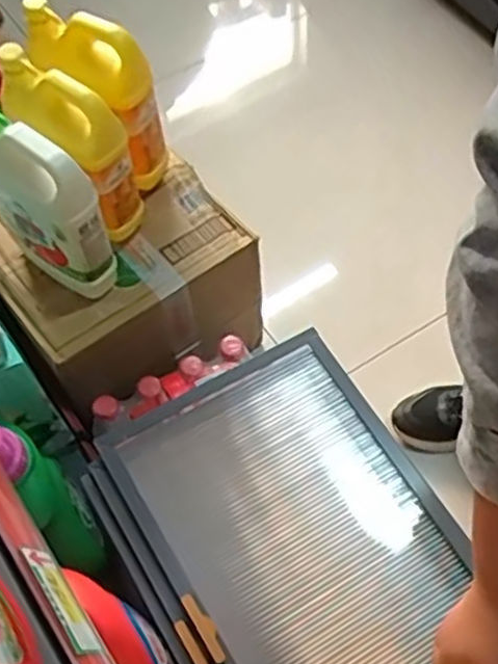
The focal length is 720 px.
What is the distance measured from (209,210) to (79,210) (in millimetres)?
260

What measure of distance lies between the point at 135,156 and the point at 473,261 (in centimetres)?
73.1

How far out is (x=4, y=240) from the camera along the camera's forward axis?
3.521ft

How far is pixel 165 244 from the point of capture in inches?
41.76

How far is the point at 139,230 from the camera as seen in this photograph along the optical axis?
1.057 meters

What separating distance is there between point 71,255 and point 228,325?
309 mm

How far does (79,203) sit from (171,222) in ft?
0.804

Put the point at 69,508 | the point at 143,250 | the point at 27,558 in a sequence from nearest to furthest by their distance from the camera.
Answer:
1. the point at 27,558
2. the point at 69,508
3. the point at 143,250

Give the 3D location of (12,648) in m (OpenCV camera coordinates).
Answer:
(-0.140, 0.187, 0.417)

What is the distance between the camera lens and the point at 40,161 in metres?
0.839

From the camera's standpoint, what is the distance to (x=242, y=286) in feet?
3.694

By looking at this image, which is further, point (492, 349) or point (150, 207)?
point (150, 207)

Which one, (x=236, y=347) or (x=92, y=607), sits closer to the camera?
(x=92, y=607)

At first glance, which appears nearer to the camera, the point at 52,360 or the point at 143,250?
the point at 52,360

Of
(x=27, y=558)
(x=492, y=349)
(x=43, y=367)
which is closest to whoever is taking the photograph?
(x=492, y=349)

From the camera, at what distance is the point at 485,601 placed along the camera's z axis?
0.403 m

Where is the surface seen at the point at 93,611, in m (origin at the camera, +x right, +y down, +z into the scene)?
(-0.147, 0.262, 0.662)

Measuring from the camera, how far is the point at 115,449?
84.3cm

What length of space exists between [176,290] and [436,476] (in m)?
0.488

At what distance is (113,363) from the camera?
1040mm

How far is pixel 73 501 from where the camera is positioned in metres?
0.822

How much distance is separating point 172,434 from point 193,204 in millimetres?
383

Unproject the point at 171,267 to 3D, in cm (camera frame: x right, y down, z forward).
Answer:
(-10.5, -8.4, 103.3)
